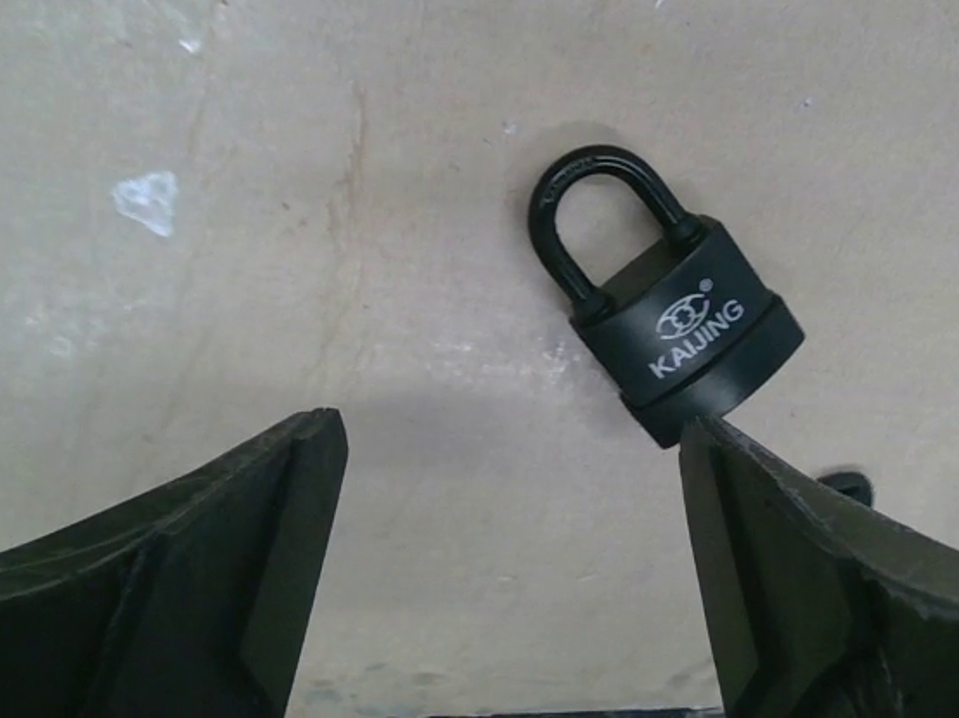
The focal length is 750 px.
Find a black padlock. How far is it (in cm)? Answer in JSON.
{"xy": [688, 329], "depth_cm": 21.3}
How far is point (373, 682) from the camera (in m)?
0.262
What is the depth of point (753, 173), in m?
0.230
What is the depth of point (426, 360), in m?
0.226
